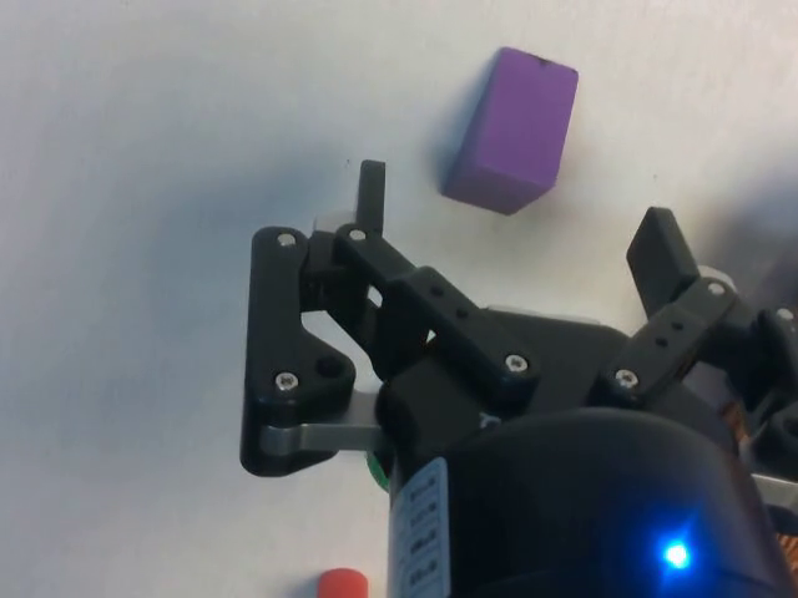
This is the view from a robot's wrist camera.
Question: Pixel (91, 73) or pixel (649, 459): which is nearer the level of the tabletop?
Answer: pixel (91, 73)

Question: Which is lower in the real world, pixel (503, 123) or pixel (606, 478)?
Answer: pixel (503, 123)

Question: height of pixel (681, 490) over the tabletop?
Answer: 18.4 centimetres

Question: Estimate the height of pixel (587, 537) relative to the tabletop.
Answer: 19.2 centimetres

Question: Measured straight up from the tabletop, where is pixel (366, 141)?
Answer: 0.0 centimetres

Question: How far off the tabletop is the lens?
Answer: 25.4 centimetres

